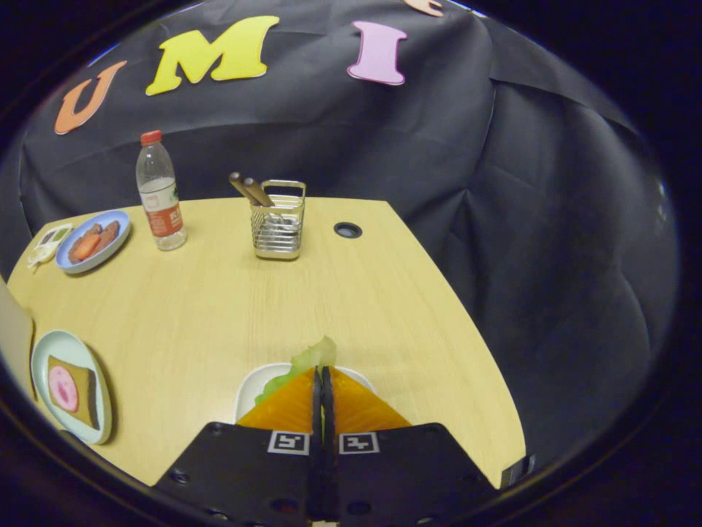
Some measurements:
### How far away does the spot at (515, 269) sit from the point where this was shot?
I'd say 0.587m.

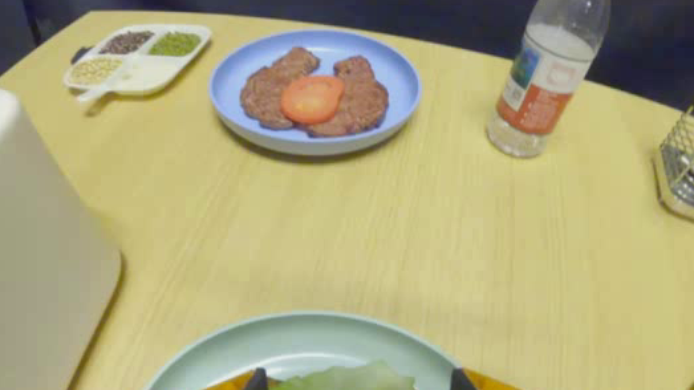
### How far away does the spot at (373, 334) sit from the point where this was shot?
I'd say 0.237m.

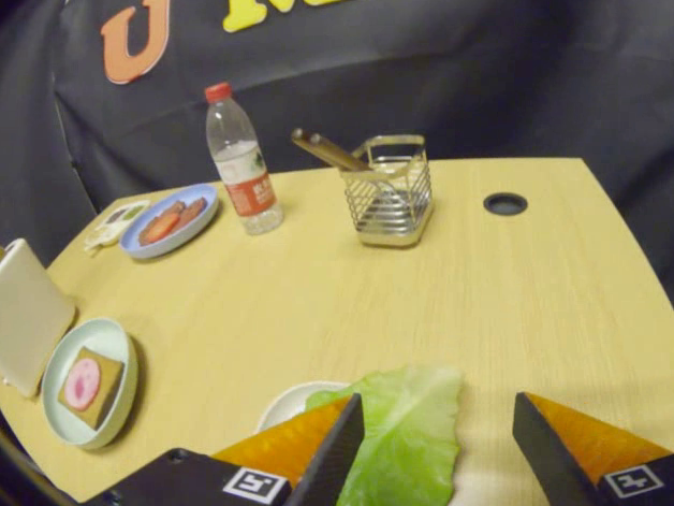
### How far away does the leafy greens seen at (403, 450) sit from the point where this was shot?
I'd say 0.171m.

